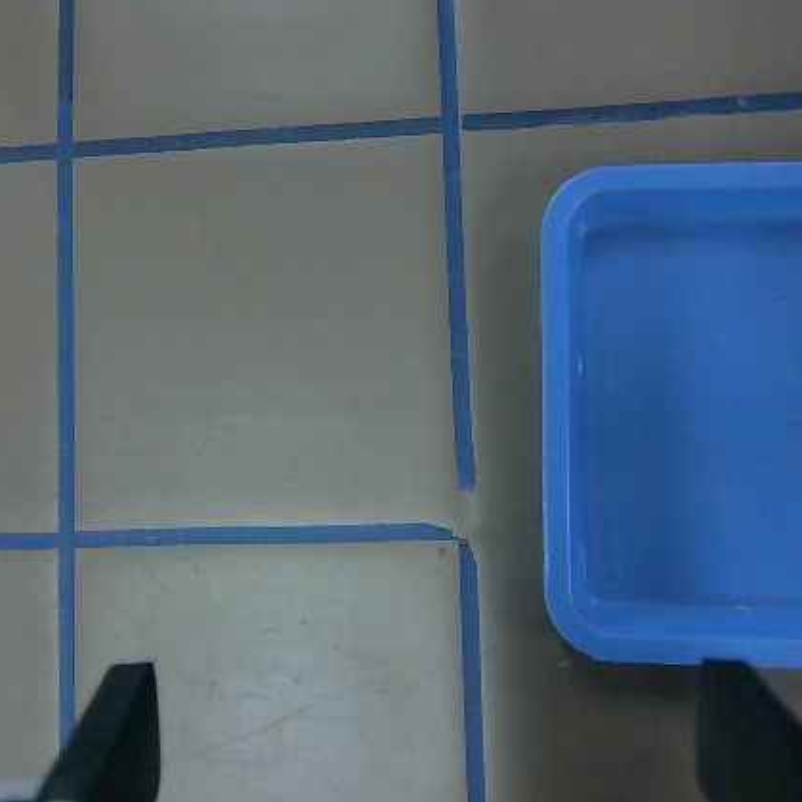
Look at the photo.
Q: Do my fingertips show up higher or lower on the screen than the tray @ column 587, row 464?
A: lower
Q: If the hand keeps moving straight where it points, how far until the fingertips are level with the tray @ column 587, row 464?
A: approximately 33.9 cm
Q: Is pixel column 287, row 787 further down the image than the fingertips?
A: yes
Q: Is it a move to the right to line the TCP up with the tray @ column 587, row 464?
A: yes
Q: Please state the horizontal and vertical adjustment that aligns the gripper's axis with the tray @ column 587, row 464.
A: 11.4 cm to the right, 4.2 cm down
